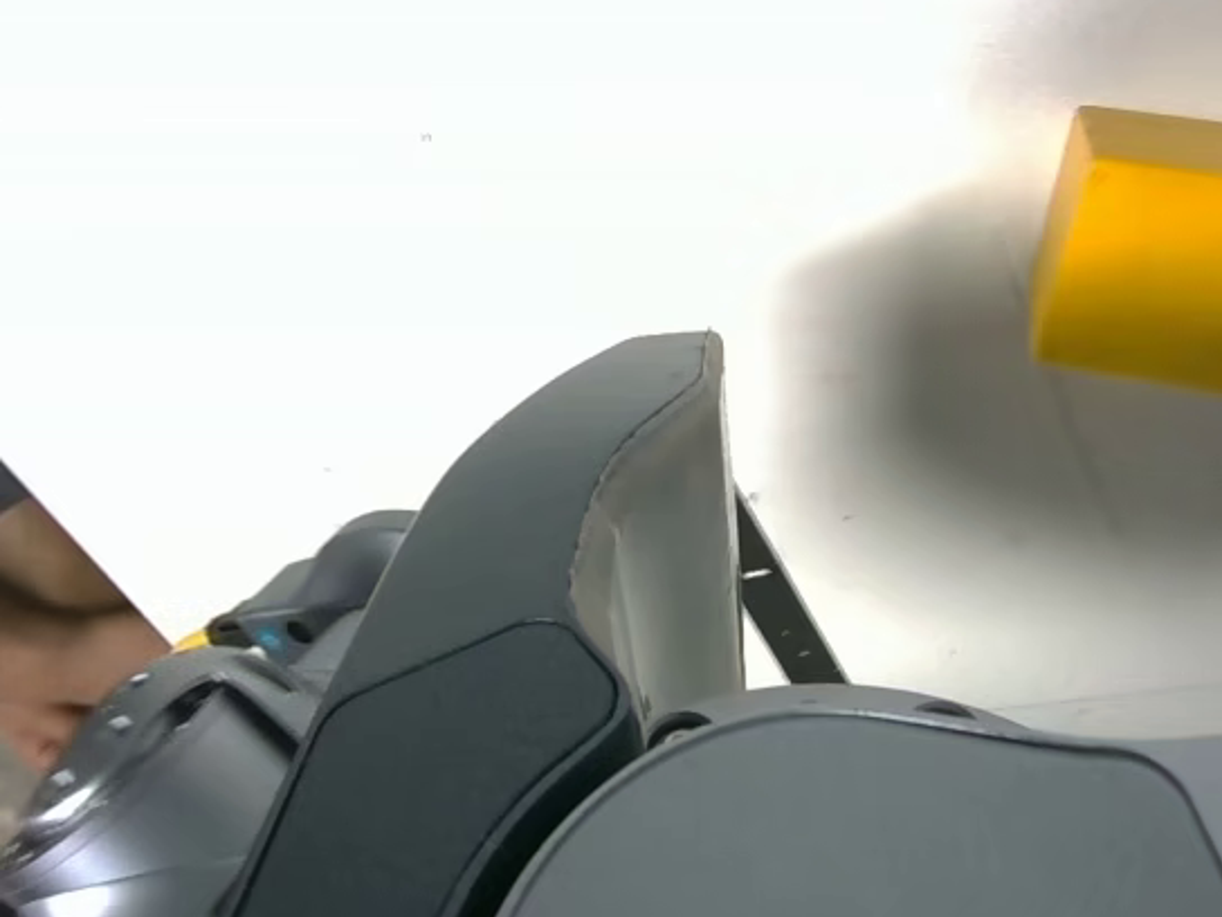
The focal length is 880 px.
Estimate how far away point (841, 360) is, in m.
0.223
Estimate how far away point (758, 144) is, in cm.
20.0
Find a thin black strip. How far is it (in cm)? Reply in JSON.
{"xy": [771, 598], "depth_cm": 27.2}
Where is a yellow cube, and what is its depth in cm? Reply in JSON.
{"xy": [1191, 230], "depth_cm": 14.6}
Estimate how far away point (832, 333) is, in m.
0.220
